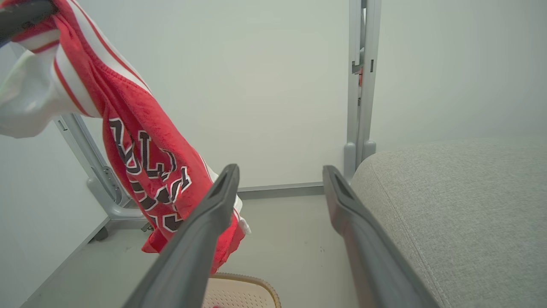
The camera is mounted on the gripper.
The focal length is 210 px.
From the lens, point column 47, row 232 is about 23.0 inches away.
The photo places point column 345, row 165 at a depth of 30.1 inches.
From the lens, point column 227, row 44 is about 24.4 inches away.
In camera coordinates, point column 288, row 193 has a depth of 35.4 inches.
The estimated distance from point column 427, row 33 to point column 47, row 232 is 48.9 inches.
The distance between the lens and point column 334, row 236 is 26.4 inches.
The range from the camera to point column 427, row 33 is 22.3 inches.
